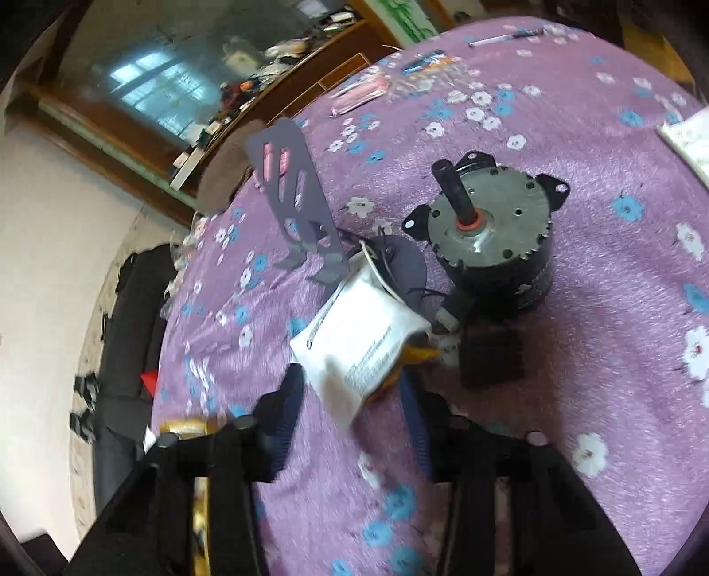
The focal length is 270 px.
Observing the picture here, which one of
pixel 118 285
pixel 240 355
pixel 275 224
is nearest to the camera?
pixel 240 355

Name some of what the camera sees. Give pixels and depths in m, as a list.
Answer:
- small dark block [490, 357]: 0.119 m
- grey slotted metal bracket [293, 195]: 0.127 m

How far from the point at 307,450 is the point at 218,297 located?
26.5 centimetres

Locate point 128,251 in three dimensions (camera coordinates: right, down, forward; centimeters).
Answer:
(-132.8, -28.6, 120.3)

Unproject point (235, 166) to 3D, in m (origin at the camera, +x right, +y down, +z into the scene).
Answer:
(-0.243, -0.277, 0.485)

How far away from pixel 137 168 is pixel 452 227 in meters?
1.764

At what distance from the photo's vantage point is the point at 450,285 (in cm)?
15.4

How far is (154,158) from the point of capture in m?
1.006

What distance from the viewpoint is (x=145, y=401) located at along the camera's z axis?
2.848 feet

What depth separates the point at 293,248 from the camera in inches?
6.41

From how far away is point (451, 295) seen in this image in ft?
0.424

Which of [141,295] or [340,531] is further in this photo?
[141,295]

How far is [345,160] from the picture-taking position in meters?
0.291

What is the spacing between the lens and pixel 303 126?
424mm

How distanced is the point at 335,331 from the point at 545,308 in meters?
0.111

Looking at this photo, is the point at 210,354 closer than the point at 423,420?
No

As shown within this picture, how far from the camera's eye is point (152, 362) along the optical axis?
3.207ft

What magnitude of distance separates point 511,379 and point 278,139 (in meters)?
0.156
